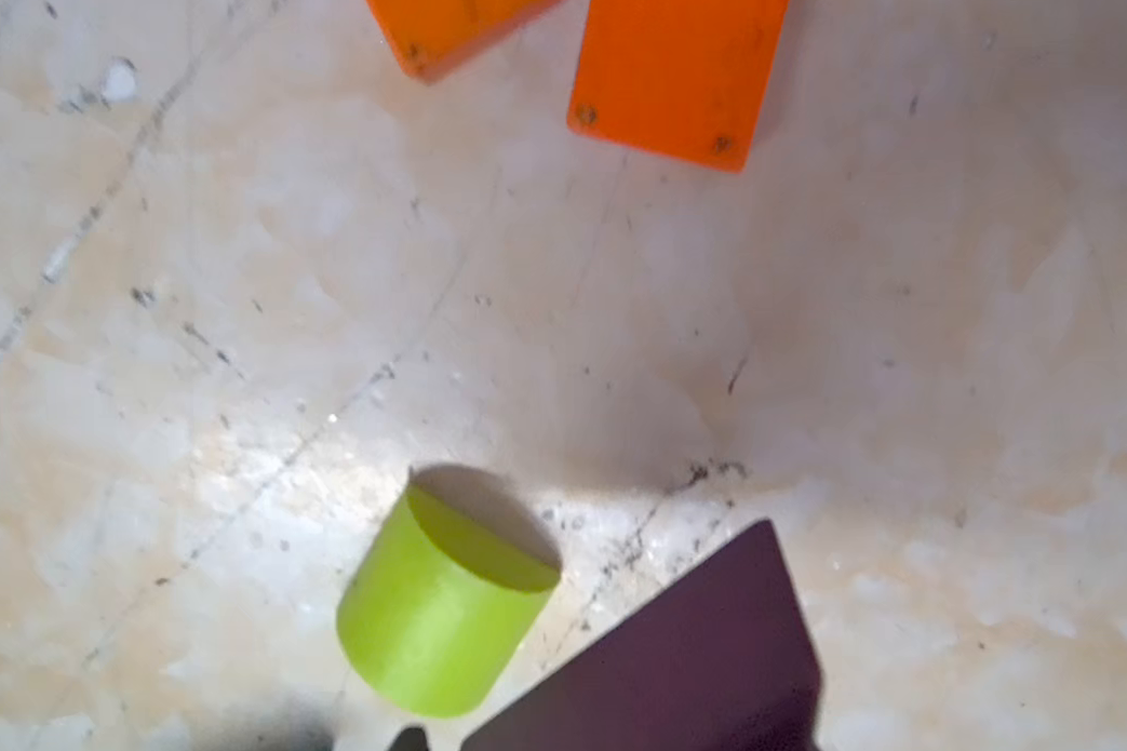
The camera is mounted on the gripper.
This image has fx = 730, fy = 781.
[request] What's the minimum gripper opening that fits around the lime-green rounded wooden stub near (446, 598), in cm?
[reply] 3.3
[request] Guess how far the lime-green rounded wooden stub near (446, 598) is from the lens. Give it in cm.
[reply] 13.4
